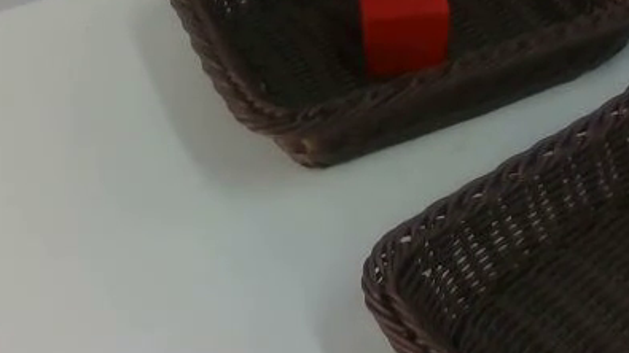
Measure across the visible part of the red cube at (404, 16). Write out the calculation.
True size: about 5.0 cm
Endpoints: (361, 20), (448, 12)
Size in the image = sqrt((448 - 361)^2 + (20 - 12)^2) = 87 px
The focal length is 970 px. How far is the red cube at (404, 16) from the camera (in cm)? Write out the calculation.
Depth = focal length * true size / size in the image = 970 * 5.0 / 87 = 55.7 cm
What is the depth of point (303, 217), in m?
0.56
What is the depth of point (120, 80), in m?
0.63
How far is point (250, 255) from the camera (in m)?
0.54
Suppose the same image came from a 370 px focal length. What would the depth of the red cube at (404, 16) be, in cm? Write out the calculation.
Depth = focal length * true size / size in the image = 370 * 5.0 / 87 = 21.3 cm
